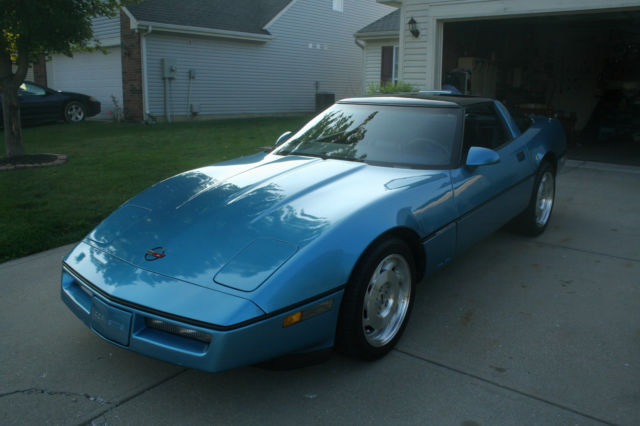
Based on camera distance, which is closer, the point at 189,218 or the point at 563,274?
the point at 189,218

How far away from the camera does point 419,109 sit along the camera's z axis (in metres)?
4.19

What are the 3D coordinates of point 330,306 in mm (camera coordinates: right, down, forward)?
(51, 456, 2625)

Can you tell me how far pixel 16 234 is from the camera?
16.6 ft

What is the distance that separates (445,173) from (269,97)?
17.4 m

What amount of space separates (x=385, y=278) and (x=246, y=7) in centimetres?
1942

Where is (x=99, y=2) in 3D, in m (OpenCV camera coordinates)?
(-3.67, -3.51, 8.97)

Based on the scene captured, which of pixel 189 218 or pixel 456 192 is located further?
pixel 456 192

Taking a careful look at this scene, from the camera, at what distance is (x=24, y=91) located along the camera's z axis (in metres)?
14.7

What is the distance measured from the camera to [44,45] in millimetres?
8344

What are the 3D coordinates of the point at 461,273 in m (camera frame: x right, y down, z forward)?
(1.16, 0.50, 4.42)

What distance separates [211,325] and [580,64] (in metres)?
14.9

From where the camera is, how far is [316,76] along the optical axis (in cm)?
2222

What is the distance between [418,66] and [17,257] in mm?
8606

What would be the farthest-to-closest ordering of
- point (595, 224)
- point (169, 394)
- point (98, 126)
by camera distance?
point (98, 126) > point (595, 224) > point (169, 394)

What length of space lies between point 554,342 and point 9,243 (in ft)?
14.9

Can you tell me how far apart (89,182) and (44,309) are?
3979 millimetres

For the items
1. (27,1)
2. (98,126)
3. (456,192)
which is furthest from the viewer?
(98,126)

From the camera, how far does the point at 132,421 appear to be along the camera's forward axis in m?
2.50

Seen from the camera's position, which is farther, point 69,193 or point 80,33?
point 80,33

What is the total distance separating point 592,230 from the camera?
18.4ft

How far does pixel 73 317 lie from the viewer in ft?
11.8

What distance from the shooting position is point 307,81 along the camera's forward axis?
21875mm
